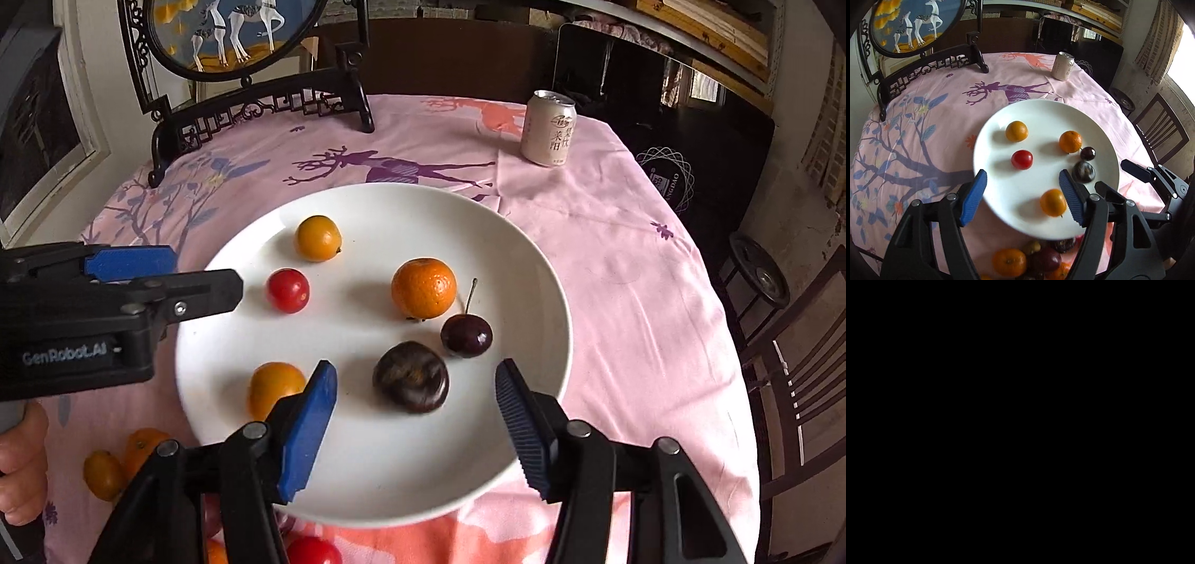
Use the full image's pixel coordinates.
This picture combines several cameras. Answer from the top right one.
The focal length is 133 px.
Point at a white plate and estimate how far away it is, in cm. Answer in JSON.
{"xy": [1040, 111], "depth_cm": 27.0}
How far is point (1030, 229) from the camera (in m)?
0.134
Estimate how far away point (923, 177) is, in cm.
17.3
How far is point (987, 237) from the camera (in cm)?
14.2
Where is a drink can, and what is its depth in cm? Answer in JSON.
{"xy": [1062, 66], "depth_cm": 36.5}
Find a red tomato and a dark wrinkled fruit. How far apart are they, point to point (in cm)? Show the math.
Red tomato: pixel (1021, 159), depth ≈ 18.8 cm
Dark wrinkled fruit: pixel (1083, 172), depth ≈ 18.9 cm
Difference in the image plane ≈ 10.1 cm
Depth difference = 18.9 - 18.8 = 0.1 cm
Distance = √(difference in the image plane² + depth difference²) = √(10.1² + 0.1²) = 10.1 cm
